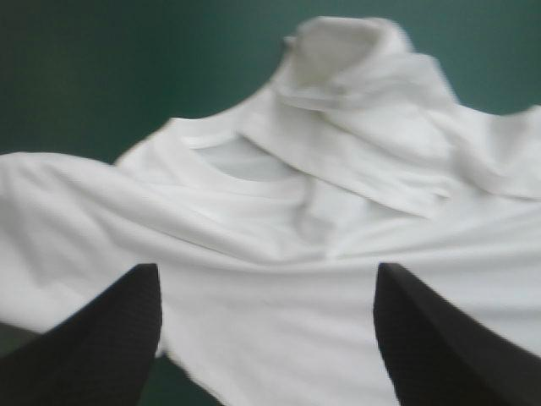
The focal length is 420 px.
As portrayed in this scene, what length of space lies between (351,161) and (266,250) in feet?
0.333

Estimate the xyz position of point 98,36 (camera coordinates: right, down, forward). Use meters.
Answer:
(-0.143, -0.124, 0.359)

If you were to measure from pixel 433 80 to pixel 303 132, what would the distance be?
127mm

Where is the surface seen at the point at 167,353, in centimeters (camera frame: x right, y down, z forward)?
(-7.3, 12.6, 31.0)

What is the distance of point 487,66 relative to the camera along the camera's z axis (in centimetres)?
37.8

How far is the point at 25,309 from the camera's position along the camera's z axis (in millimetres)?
298

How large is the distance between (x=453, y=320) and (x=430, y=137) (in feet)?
0.989

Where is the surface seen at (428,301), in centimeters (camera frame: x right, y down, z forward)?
(3.6, 2.6, 9.3)

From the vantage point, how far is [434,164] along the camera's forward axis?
356 millimetres

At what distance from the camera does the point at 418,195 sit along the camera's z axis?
346 millimetres

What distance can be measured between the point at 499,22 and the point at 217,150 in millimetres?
284

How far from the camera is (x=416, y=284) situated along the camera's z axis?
10.1 centimetres

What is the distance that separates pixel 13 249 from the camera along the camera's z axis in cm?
31.1

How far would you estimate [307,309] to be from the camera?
0.322m

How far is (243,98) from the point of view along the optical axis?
0.358 metres

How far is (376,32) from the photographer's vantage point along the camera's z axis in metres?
0.378

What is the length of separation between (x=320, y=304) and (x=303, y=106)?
161 mm

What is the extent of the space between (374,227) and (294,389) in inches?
5.30
